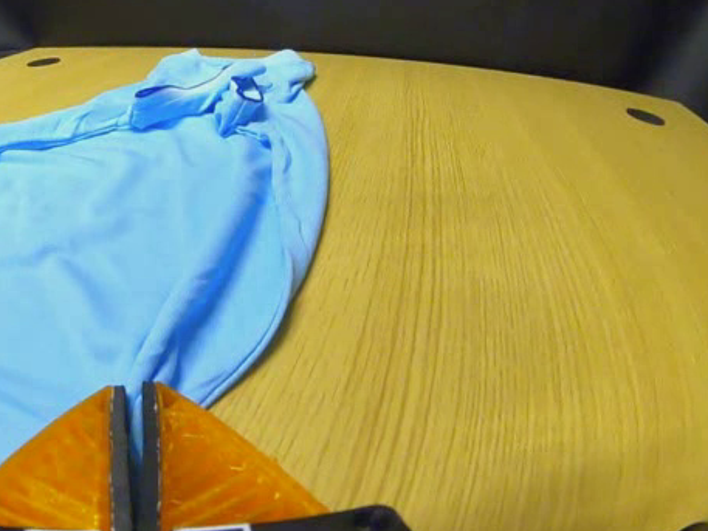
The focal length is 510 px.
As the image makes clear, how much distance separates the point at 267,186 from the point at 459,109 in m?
0.263

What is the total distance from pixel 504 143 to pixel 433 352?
265 mm

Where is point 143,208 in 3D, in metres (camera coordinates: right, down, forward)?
(-0.114, -0.035, 0.251)

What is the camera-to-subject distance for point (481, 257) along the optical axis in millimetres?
247

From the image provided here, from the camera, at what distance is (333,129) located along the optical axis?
380mm

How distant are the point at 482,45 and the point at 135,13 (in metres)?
0.540

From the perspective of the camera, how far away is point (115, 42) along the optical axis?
0.650 metres

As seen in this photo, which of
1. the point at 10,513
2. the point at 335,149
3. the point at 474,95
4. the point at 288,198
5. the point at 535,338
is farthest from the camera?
the point at 474,95

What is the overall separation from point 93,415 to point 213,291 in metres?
0.092

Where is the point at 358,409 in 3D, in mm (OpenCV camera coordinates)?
(5, 54, 164)

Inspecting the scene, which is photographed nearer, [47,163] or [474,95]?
[47,163]

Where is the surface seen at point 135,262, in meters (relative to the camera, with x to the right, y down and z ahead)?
(-0.099, 0.000, 0.212)

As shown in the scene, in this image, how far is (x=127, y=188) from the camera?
26.2 cm

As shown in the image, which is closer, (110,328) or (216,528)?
(216,528)

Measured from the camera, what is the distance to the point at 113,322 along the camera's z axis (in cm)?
17.8

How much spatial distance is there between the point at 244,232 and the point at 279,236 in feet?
0.058

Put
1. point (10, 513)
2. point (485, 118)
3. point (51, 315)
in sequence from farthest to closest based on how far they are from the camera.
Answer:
point (485, 118)
point (51, 315)
point (10, 513)

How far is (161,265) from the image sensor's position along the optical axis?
0.212 meters

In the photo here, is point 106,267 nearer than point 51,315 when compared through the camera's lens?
No

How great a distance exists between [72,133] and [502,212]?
31.2 cm

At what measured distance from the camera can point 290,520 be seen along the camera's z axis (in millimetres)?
80

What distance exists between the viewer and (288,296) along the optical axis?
0.203 metres

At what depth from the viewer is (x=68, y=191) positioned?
0.250m
